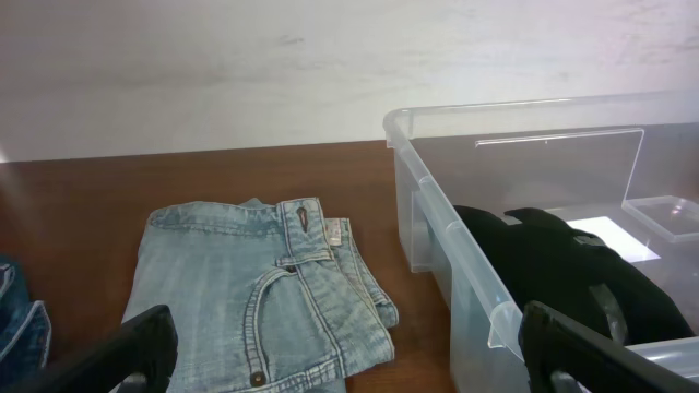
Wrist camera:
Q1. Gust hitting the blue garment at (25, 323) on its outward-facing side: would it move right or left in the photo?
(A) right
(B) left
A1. A

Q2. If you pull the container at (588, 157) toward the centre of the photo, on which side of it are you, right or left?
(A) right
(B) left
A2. B

